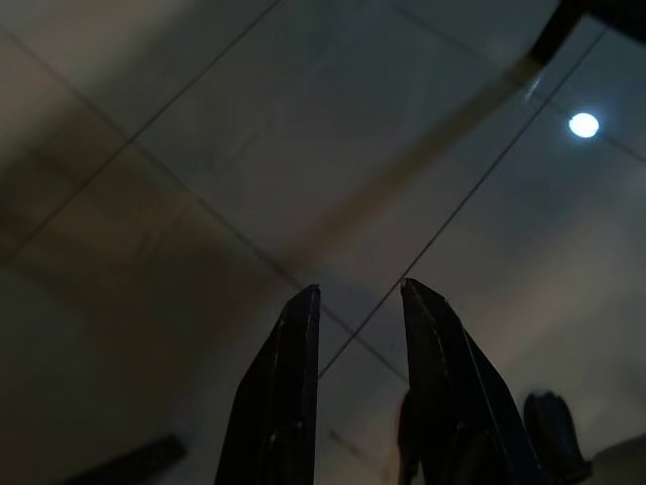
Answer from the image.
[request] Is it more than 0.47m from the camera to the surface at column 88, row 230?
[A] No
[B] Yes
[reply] [B] Yes
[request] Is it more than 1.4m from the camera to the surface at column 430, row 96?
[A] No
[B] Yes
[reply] [A] No
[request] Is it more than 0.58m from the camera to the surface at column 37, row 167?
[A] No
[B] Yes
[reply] [B] Yes
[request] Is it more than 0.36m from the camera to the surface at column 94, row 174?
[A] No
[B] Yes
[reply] [B] Yes
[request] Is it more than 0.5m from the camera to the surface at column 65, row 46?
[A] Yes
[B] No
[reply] [A] Yes
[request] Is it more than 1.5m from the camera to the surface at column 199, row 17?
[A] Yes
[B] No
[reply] [B] No
